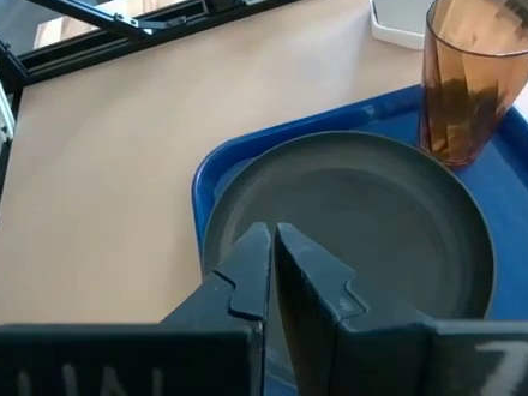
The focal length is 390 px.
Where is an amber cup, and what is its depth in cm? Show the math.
Position in the image: (496, 22)
Endpoints: (426, 34), (517, 94)
Size in the image = √((517 - 426)² + (94 - 34)²) = 109 px
Actual size ≈ 8.6 cm
Distance = focal length · actual size / size in the image = 390 · 8.6 / 109 = 30.8 cm
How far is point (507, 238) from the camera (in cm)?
35.6
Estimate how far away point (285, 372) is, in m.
0.311
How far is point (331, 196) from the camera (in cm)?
40.5
